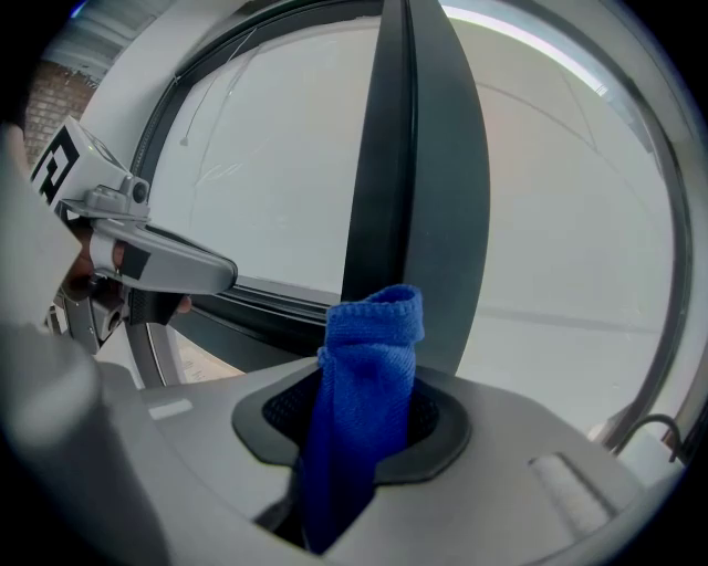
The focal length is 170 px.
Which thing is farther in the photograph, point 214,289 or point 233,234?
point 233,234

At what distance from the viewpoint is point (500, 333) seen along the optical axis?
200 millimetres

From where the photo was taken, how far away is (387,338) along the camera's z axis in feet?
0.24

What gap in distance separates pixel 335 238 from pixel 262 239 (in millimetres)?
122

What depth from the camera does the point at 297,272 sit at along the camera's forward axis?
237 mm

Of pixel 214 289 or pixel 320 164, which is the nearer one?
pixel 214 289

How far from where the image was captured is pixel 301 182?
0.22 m

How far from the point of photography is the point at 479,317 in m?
0.20

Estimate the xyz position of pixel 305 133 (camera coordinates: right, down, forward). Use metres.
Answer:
(-0.076, -0.235, 0.212)

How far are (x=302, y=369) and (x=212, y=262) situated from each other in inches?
3.56

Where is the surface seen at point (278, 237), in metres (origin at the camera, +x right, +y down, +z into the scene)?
(-0.114, -0.064, 0.237)

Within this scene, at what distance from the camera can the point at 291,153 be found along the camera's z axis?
0.22 meters

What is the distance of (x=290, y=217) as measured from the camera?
0.23 m

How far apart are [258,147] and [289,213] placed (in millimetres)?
159

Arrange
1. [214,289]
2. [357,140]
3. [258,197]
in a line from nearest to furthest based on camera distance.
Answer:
[214,289] < [357,140] < [258,197]

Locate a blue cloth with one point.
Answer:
(368, 387)

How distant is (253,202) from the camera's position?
240 millimetres

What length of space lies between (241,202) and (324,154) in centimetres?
16.4
